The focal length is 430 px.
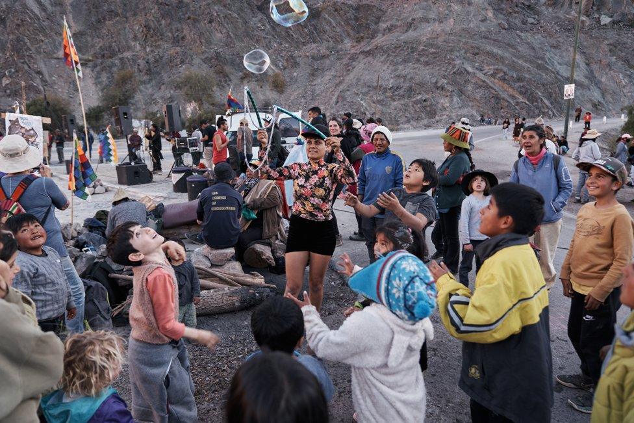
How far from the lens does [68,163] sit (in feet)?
43.2

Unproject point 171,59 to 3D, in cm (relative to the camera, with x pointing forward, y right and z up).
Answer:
(5328, -1788, 1864)

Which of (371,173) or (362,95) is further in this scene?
(362,95)

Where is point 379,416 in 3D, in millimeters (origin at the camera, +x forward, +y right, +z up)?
(2125, 303, -1004)

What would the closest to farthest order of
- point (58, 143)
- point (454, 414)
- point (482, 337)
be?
point (482, 337), point (454, 414), point (58, 143)

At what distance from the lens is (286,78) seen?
5456cm

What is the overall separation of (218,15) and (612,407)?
6364 cm

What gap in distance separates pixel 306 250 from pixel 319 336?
1612 millimetres

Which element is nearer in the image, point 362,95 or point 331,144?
point 331,144

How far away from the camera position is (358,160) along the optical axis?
699 cm

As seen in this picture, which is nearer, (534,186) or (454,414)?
(454,414)

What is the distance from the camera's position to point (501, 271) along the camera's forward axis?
1.91 meters

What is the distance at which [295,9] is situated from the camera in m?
8.82

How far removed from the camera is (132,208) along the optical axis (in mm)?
4922

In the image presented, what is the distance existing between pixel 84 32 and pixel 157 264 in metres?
64.0

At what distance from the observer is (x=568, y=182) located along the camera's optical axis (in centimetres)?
420

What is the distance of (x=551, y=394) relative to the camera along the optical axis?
2027 millimetres

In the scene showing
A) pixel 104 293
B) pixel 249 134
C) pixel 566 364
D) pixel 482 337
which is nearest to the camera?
pixel 482 337

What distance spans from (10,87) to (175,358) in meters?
53.5

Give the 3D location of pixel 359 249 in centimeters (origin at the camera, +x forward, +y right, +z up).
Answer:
(643, 63, -57)

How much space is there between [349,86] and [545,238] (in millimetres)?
43893

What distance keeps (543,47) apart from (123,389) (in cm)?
6001

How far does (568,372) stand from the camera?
11.0ft
